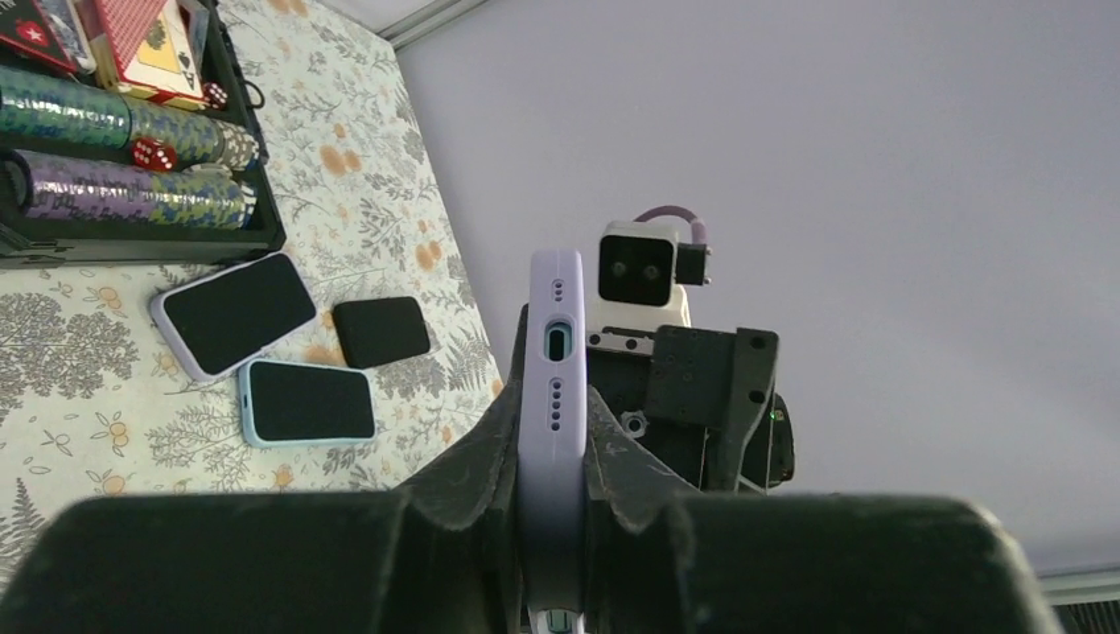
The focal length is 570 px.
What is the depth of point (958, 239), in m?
0.717
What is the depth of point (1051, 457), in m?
0.716
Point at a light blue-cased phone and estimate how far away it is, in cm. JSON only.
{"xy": [254, 439], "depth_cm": 45.8}
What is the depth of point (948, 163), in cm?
70.9
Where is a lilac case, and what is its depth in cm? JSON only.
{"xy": [554, 386], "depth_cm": 10.2}
